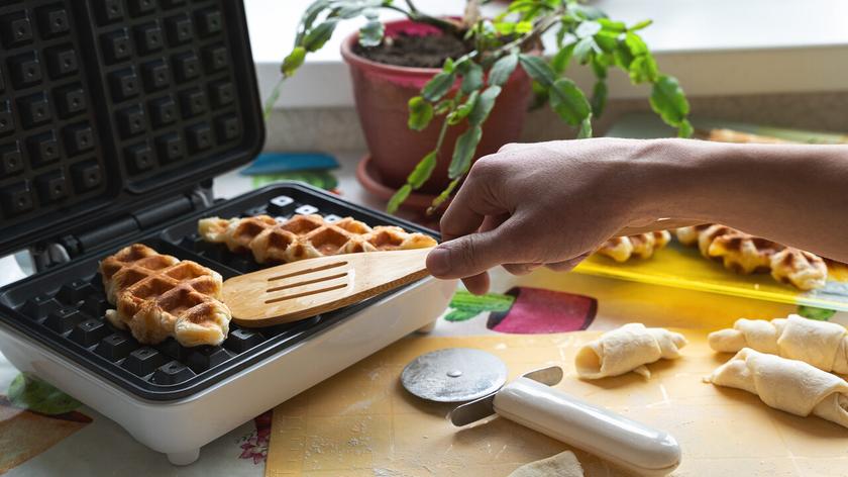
Question: What's the 3D distance the golden brown waffle located at (305, 237) to the raw crescent roll dough located at (627, 351)?
a) 10 centimetres
b) 20 centimetres
Answer: b

Question: How long does the golden brown waffle located at (305, 237) measure from end to end?
a) 8 centimetres
b) 14 centimetres
Answer: b

